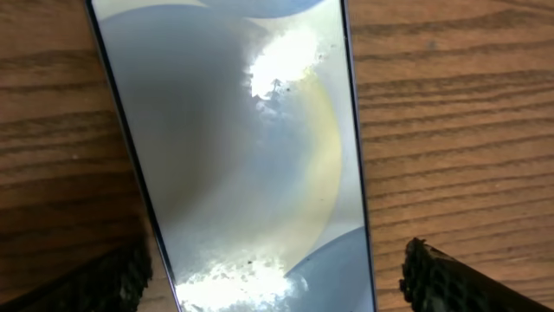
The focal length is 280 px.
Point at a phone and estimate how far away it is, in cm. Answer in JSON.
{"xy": [251, 156], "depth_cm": 10.0}
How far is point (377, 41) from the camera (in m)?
0.105
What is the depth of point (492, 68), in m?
0.121
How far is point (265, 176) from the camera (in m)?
0.103
